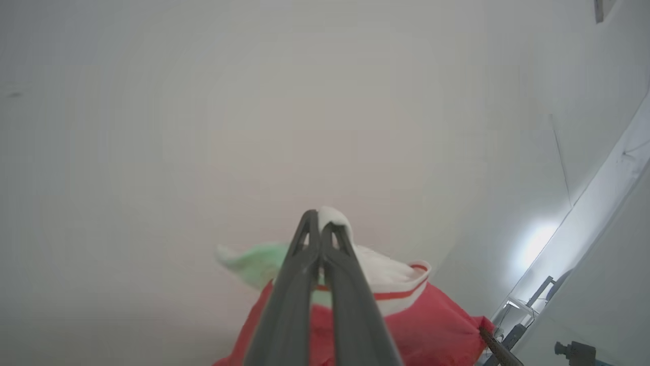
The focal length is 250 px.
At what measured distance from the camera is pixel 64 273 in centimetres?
25.0

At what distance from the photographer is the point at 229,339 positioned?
1.163ft

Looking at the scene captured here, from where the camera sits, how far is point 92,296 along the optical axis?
0.27m

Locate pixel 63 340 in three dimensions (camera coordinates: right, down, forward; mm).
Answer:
(-305, 197, 267)

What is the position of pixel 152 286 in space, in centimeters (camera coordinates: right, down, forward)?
(-21.2, 14.0, 29.9)

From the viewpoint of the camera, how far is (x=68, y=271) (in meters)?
0.25

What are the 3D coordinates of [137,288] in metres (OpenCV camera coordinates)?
(-0.222, 0.138, 0.288)

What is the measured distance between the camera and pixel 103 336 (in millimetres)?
285

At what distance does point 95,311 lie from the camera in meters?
0.27

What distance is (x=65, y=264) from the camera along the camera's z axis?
25.1cm

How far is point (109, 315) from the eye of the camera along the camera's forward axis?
0.28 m
